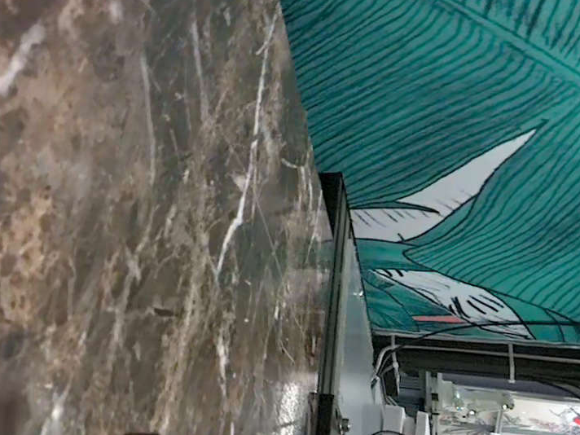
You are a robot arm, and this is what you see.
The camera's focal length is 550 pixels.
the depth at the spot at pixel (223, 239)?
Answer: 25.7 cm.
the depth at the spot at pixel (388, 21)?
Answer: 46.2 cm.
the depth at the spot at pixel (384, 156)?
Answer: 56.7 cm.
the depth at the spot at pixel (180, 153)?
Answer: 21.2 cm.
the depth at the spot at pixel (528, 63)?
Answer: 48.1 cm.
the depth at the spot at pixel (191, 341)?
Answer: 21.7 cm.
